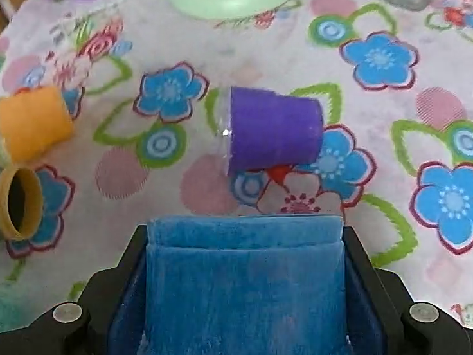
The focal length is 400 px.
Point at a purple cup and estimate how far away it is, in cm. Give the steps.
Location: (277, 129)
Endpoints: (230, 129), (322, 131)
Span in pixels = √((322 − 230)² + (131 − 129)²) = 92 px
Physical span ≈ 7.1 cm
Depth = focal length × physical span / span in pixels = 400 × 7.1 / 92 = 30.9 cm
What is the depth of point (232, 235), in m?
0.088
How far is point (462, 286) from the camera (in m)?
0.252
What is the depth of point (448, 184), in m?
0.304
